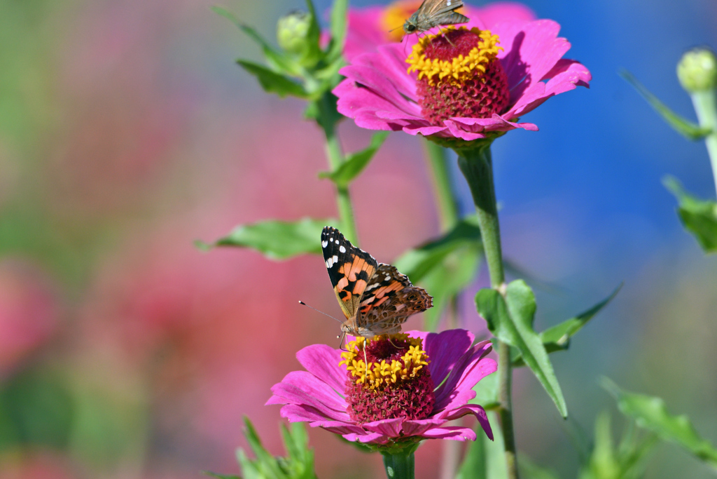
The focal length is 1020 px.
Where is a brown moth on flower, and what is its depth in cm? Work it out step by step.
Position in the image: (368, 289)
Edge pixels: (321, 240), (403, 322)
Span in the image = sqrt((403 - 321)^2 + (322 - 240)^2) = 116 px
Real span ≈ 3.2 cm
Distance = focal length * real span / span in the image = 1020 * 3.2 / 116 = 28.1 cm
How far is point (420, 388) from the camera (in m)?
0.271
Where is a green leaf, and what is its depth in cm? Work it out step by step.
Position in the image: (519, 332)
Edge pixels: (494, 289), (567, 414)
Span in the image = sqrt((567 - 494)^2 + (414 - 289)^2) = 145 px
Real span ≈ 3.8 cm
Distance = focal length * real span / span in the image = 1020 * 3.8 / 145 = 26.7 cm
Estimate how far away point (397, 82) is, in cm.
30.4
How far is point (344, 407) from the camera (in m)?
0.284
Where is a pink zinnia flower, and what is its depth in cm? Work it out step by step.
Position in the image: (389, 388)
Edge pixels: (267, 402), (495, 368)
Span in the image = sqrt((495 - 267)^2 + (402 - 368)^2) = 231 px
Real span ≈ 6.1 cm
Distance = focal length * real span / span in the image = 1020 * 6.1 / 231 = 26.9 cm
